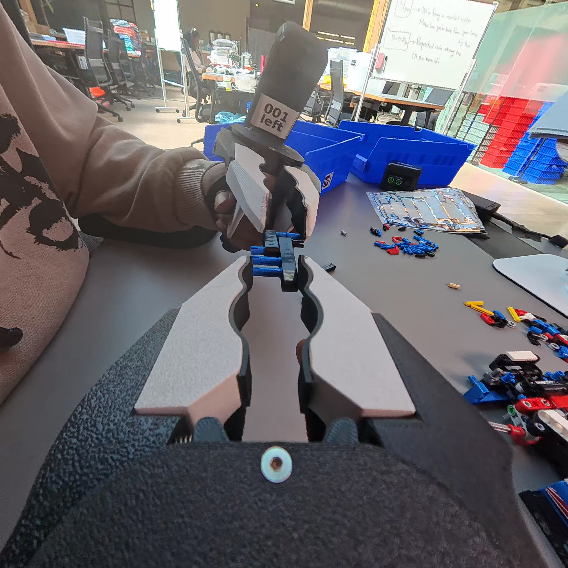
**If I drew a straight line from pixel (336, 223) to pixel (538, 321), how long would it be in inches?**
11.4

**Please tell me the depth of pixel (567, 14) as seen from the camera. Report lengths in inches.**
124.0

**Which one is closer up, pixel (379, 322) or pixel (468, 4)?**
pixel (379, 322)

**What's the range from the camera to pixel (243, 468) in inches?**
1.9

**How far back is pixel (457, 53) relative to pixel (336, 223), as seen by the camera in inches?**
77.2

